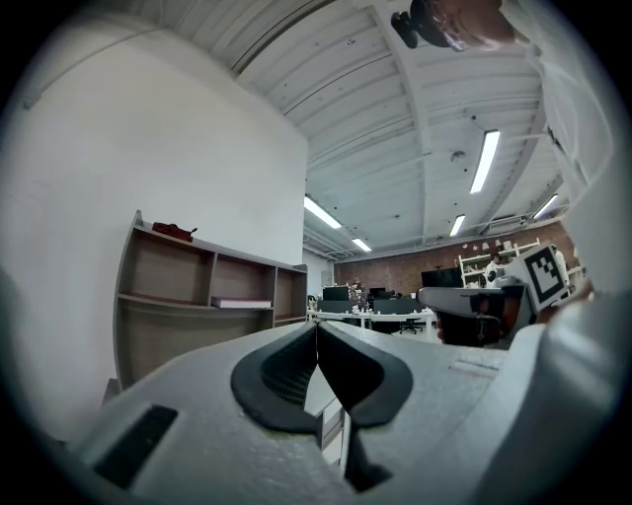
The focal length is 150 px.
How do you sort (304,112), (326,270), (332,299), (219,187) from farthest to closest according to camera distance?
(326,270) → (332,299) → (304,112) → (219,187)

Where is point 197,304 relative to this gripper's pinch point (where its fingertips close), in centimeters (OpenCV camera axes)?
(-47.8, 16.1, 36.3)

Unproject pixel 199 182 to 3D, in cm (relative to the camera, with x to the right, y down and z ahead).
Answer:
(-58.8, -33.6, 60.0)

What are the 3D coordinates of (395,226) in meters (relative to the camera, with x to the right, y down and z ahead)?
(2.032, -0.608, 3.604)

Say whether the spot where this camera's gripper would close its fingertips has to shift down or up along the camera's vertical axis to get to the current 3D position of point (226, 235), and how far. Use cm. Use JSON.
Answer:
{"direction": "up", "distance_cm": 12.8}

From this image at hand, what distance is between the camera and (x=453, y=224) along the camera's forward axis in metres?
2.79

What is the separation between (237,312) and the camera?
2.172 ft

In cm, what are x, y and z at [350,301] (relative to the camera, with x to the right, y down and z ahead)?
(64.5, 102.1, 281.6)

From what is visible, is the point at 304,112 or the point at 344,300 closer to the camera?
the point at 304,112

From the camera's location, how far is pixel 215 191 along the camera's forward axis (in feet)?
2.20

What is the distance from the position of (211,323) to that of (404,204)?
3.41m

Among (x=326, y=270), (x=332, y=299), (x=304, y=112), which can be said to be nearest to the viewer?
(x=304, y=112)

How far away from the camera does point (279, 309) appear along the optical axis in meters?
0.88

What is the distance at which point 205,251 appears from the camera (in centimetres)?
51.9

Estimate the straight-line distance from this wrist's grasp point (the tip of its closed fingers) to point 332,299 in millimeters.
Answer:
3114

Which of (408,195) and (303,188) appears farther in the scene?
(408,195)

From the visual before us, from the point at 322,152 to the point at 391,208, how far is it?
1.94 m

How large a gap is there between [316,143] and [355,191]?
1.14 meters

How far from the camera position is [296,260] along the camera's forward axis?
3.630 feet

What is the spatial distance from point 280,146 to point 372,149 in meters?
1.25

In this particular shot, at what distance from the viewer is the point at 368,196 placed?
2.63m

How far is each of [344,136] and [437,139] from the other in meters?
1.20

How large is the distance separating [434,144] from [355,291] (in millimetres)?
2788

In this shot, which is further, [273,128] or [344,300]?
[344,300]

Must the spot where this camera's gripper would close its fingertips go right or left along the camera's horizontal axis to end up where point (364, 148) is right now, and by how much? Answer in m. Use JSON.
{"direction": "right", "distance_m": 0.616}

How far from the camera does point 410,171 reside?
1962 millimetres

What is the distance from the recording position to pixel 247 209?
82.4cm
